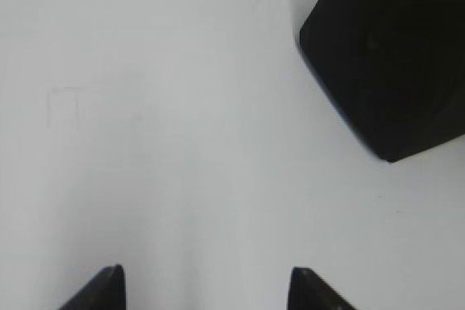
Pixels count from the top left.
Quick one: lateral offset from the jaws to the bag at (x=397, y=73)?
Right by 5.2 in
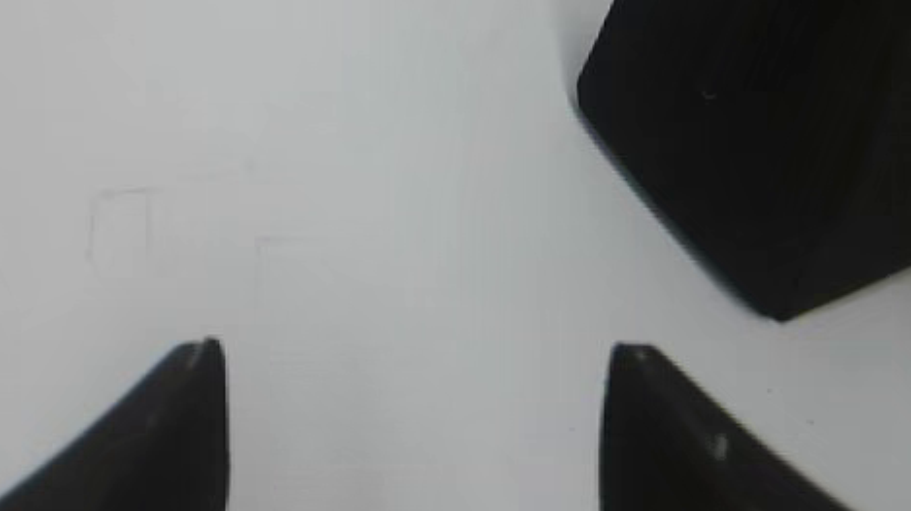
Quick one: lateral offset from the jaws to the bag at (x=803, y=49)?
Right by 5.3 in
